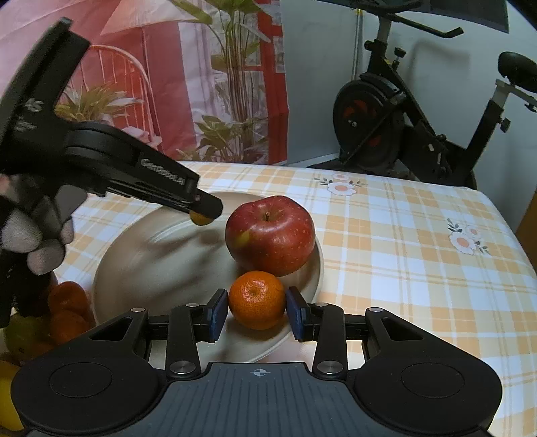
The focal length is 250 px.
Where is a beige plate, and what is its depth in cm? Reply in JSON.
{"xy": [164, 263], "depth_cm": 22.7}
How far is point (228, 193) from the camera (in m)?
0.267
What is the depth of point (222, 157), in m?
0.842
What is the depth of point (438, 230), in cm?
23.3
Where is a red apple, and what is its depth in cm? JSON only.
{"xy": [271, 232], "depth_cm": 16.9}
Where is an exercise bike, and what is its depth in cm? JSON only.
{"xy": [373, 135], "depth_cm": 104.3}
